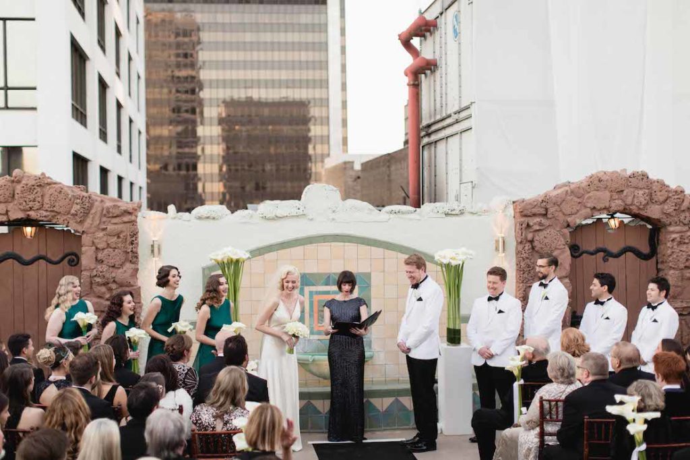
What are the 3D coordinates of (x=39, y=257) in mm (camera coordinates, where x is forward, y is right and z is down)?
(9289, -3656, 327)

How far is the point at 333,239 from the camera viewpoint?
9680 mm

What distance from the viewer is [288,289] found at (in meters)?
7.69

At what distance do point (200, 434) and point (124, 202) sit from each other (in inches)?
188

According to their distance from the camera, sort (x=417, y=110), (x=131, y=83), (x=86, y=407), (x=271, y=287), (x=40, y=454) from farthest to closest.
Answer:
(x=131, y=83) → (x=417, y=110) → (x=271, y=287) → (x=86, y=407) → (x=40, y=454)

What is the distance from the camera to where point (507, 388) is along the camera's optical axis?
788cm

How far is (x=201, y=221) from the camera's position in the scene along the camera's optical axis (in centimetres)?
960

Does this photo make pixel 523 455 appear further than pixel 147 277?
No

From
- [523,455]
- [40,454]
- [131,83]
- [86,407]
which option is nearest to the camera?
[40,454]

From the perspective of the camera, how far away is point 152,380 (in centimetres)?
525

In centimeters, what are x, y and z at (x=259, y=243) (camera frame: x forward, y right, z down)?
(968, -106, 16)

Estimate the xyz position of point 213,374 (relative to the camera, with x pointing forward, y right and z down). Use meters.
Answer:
(6.01, -1.02, 1.12)

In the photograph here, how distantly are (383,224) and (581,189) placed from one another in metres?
2.49

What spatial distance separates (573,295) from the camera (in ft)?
32.8

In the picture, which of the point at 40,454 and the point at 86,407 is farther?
the point at 86,407

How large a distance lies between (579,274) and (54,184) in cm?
655

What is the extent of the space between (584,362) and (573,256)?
4487mm

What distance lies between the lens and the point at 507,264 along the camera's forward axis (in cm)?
988

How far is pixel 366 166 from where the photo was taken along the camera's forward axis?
30.1 meters

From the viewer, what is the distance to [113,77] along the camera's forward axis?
24406mm

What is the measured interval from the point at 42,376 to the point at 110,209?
3.25m

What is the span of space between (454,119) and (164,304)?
1029cm

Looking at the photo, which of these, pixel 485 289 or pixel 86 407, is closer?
pixel 86 407
